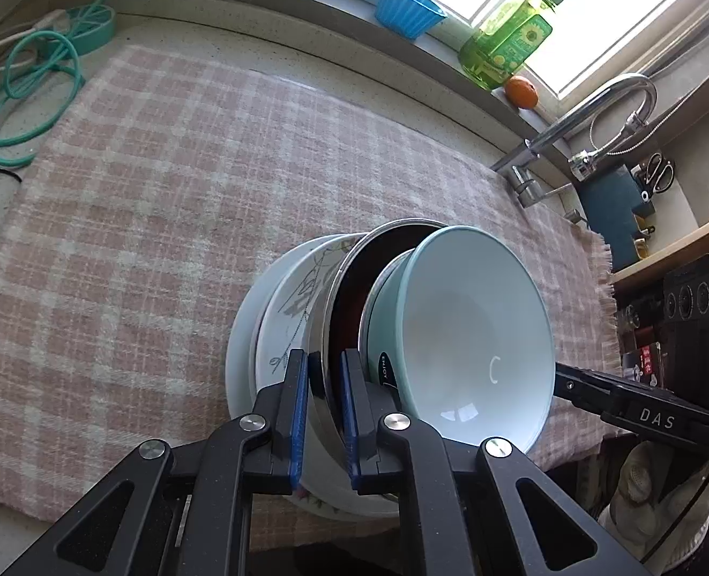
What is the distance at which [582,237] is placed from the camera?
0.58 meters

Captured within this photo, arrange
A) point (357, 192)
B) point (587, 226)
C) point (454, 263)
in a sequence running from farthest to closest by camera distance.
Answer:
point (587, 226) → point (357, 192) → point (454, 263)

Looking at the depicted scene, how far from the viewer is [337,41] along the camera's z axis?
381 millimetres

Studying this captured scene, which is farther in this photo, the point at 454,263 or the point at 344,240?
the point at 344,240

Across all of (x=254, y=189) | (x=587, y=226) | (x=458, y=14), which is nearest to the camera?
(x=254, y=189)

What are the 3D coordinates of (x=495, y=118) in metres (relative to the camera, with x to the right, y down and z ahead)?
(0.275, -0.315, 0.524)

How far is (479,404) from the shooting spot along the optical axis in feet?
0.50

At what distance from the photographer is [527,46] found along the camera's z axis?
1.245 feet

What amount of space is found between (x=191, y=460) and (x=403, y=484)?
50 mm

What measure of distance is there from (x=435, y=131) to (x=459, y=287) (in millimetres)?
412

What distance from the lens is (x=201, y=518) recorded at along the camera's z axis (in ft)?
0.15

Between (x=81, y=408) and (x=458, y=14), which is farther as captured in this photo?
(x=458, y=14)

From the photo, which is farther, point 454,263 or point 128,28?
point 128,28

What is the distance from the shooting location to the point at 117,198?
182 mm

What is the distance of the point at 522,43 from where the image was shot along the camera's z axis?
37.7cm

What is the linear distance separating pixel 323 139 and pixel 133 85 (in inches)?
7.76

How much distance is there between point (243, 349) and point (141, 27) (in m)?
0.46

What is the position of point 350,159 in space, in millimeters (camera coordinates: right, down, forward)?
(-3, -125, 304)

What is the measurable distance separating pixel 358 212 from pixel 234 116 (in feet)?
0.48

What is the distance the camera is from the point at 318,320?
0.12 metres

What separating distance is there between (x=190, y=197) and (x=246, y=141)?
0.253ft

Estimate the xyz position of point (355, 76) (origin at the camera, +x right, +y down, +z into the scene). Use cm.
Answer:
(0.7, -32.2, 42.9)

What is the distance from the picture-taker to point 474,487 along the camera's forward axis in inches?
2.60
